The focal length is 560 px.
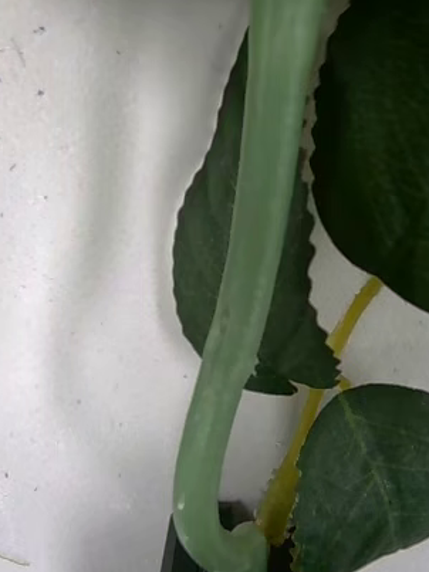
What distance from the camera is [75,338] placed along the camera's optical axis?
0.311 feet

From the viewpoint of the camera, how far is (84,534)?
109 mm

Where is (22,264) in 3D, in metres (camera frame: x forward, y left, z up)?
(0.091, 0.031, 0.004)

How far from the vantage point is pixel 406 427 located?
0.281 ft

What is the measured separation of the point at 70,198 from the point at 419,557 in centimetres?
8.9

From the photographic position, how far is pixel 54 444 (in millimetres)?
102

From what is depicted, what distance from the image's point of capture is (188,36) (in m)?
0.077

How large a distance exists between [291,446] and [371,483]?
0.051 feet

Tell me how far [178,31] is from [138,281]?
0.126 ft

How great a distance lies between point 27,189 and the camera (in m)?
0.087

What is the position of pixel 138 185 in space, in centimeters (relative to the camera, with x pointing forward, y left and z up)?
(8.5, 1.1, 1.5)

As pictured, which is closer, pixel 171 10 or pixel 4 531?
pixel 171 10

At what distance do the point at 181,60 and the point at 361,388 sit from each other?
5.7cm

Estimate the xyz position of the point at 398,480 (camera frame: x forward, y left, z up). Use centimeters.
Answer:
(8.5, -2.8, -2.9)

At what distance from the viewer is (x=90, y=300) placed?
0.302ft

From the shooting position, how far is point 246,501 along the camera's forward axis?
0.337 ft

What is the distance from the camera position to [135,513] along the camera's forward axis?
0.348ft

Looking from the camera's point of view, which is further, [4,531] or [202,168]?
[4,531]

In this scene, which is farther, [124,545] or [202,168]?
[124,545]
